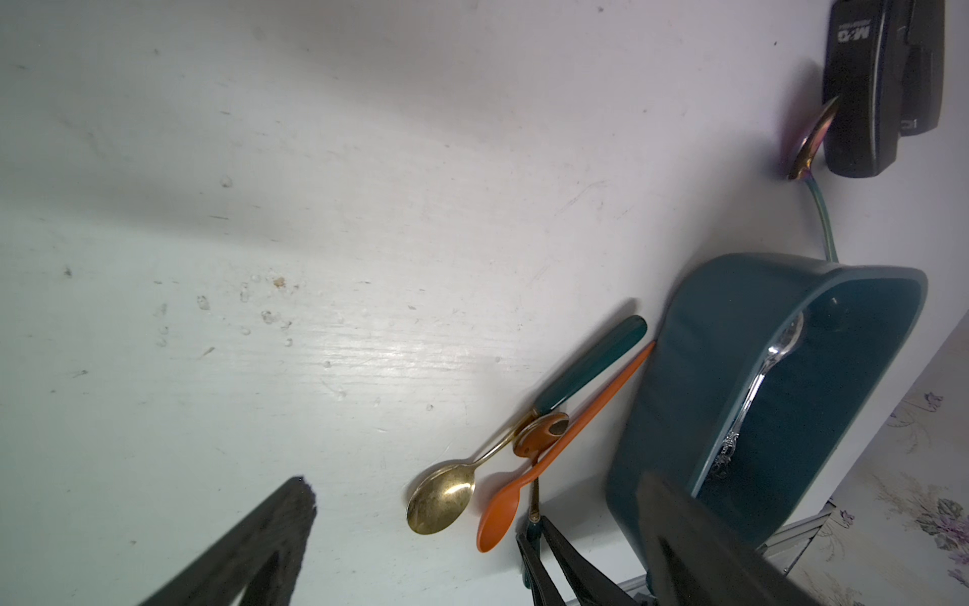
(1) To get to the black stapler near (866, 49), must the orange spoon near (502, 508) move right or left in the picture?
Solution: Right
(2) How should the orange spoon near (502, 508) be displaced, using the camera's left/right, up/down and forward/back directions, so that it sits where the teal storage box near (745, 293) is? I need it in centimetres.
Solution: Right 13.2 centimeters, up 14.3 centimeters, back 5.4 centimeters
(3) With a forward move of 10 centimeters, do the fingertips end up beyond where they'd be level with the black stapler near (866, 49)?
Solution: No
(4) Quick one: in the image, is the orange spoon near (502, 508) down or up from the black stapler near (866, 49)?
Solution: Down
